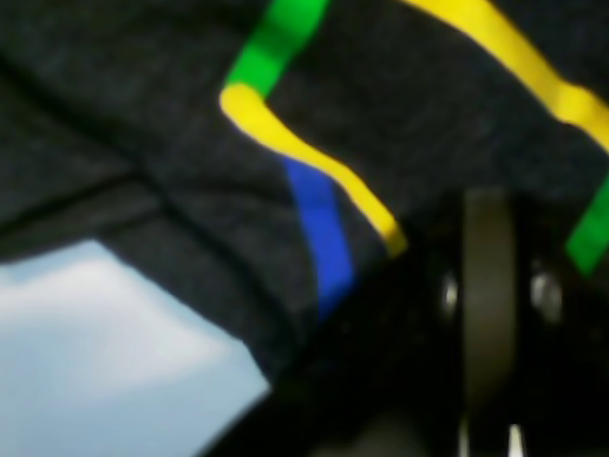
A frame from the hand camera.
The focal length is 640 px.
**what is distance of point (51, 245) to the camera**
10.8 cm

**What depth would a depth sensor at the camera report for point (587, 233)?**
10.3 cm

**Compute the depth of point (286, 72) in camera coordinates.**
10.3 cm

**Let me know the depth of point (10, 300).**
11.6 cm

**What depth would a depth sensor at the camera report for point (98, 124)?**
10.6 cm

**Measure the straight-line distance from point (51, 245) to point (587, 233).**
8.4 cm

